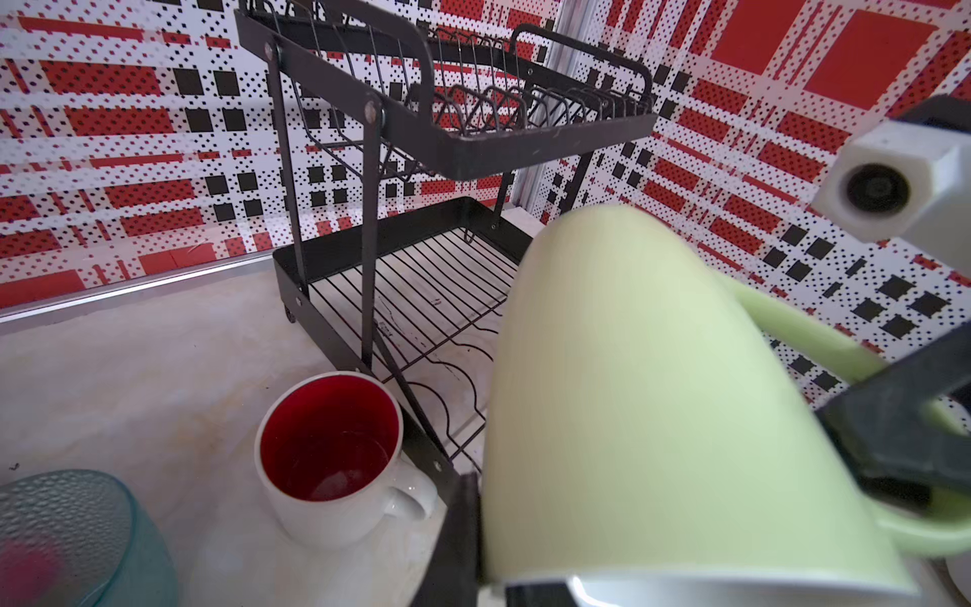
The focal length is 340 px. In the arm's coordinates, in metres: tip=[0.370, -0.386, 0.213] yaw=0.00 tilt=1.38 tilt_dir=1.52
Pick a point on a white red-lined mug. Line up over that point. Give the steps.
White red-lined mug: pixel (339, 479)
Spot straight below the gripper: (491, 492)
Error right in the image ≈ -0.073 m
Error up in the image ≈ 0.080 m
Image right, in the arm's axes = (cos(yaw), sin(yaw)) = (cos(0.00), sin(0.00)) = (1.000, 0.000)
Image up, in the arm's axes = (-sin(yaw), cos(yaw)) = (0.000, 1.000)
Move = error right · image right + error up · image up = -0.073 · (1.000, 0.000) + 0.080 · (0.000, 1.000) = (-0.073, 0.080) m
Goal = tip + move = (0.370, -0.386) + (-0.073, 0.080) = (0.297, -0.306) m
Length of the move = √((-0.073)² + 0.080²) = 0.108 m
Already lined up (within 0.02 m)? 0.108 ≥ 0.02, so no
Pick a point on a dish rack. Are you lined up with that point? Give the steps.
Dish rack: pixel (399, 285)
Spot straight below the gripper: (491, 492)
Error right in the image ≈ -0.076 m
Error up in the image ≈ 0.311 m
Image right, in the arm's axes = (cos(yaw), sin(yaw)) = (cos(0.00), sin(0.00)) = (1.000, 0.000)
Image up, in the arm's axes = (-sin(yaw), cos(yaw)) = (0.000, 1.000)
Move = error right · image right + error up · image up = -0.076 · (1.000, 0.000) + 0.311 · (0.000, 1.000) = (-0.076, 0.311) m
Goal = tip + move = (0.370, -0.386) + (-0.076, 0.311) = (0.294, -0.075) m
Length of the move = √((-0.076)² + 0.311²) = 0.320 m
Lined up (within 0.02 m)? 0.320 ≥ 0.02, so no
